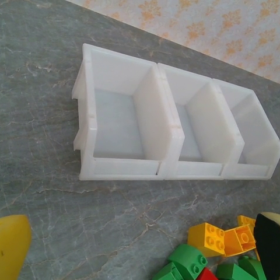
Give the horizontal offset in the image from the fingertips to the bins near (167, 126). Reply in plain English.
Compared with the fingertips, the bins near (167, 126) sits off to the side by 35 millimeters right.
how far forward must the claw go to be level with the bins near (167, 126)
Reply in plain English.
The axial distance from the jaws to the bins near (167, 126) is 221 millimeters.
